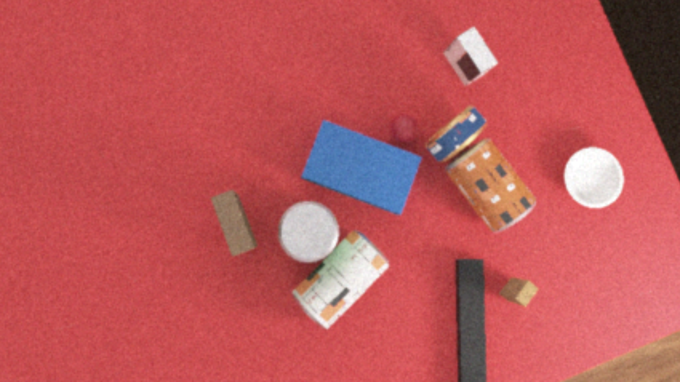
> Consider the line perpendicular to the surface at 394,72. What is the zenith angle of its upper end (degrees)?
About 0 deg
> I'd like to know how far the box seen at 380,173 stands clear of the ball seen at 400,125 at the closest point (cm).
About 1.2 cm
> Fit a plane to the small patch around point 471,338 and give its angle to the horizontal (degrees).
About 0 deg
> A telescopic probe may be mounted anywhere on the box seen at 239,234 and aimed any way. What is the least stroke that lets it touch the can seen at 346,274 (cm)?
About 7.4 cm
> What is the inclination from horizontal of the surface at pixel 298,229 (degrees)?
About 0 deg
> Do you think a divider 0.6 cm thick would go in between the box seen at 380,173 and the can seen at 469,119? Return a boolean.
True
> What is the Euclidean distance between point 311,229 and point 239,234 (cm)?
About 8.8 cm
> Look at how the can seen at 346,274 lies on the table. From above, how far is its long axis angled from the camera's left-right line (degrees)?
About 45 deg
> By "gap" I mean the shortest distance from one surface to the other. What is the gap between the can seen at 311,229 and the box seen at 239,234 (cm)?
About 3.1 cm
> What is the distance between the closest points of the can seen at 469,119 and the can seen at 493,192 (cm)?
About 0.7 cm
